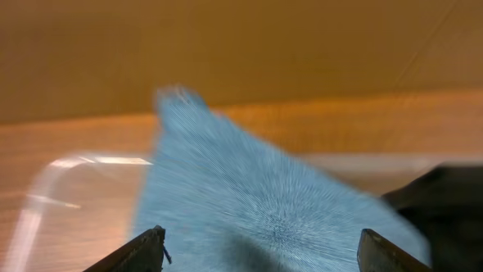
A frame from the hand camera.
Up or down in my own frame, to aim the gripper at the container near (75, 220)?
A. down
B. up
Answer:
A
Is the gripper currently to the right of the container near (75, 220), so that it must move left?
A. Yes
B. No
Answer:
A
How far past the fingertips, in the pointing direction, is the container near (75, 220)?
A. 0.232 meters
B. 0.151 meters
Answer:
B
